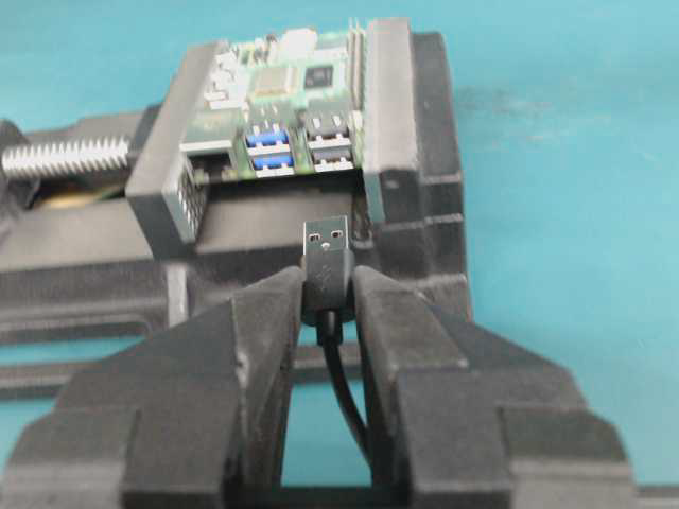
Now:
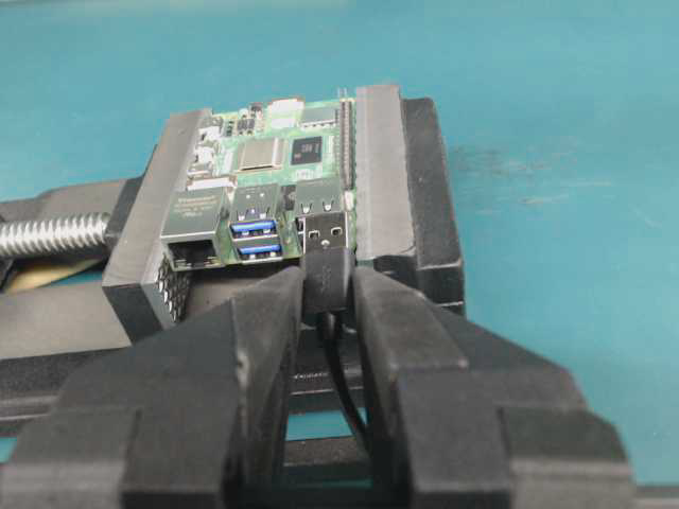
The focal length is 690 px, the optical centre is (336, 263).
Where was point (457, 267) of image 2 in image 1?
[457, 183]
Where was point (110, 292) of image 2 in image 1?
[134, 200]
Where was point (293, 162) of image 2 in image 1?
[305, 87]
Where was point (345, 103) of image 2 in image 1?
[356, 34]
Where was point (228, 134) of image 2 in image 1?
[244, 62]
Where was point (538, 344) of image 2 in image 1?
[533, 263]
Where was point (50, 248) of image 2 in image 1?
[75, 169]
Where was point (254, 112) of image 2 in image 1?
[269, 42]
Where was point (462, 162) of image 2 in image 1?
[468, 101]
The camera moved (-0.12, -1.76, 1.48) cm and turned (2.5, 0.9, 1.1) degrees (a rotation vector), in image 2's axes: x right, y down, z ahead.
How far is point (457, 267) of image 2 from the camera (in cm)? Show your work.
Match in image 1: (457, 183)
Lens distortion: small
Corrected for the turn = (457, 183) rotated by (-2.5, -0.9, -1.1) degrees = (444, 211)
Disparity in y = 211 - 267 = -56 px
Pixels from centre = 211 - 263 = -52 px
Depth = (focal length × move down - pixels from centre × move ahead) / disparity = (690 × (-1.76) - (-52) × 1.48) / (-56) = (-1214.4 - (-76.96)) / (-56) = -1137.44 / (-56) = 20.3 cm
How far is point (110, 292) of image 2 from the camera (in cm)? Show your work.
Match in image 1: (134, 200)
Lens distortion: small
Corrected for the turn = (134, 200) rotated by (-2.5, -0.9, -1.1) degrees = (122, 234)
Disparity in y = 234 - 292 = -58 px
Pixels from centre = 234 - 263 = -29 px
Depth = (focal length × move down - pixels from centre × move ahead) / disparity = (690 × (-1.76) - (-29) × 1.48) / (-58) = (-1214.4 - (-42.92)) / (-58) = -1171.48 / (-58) = 20.2 cm
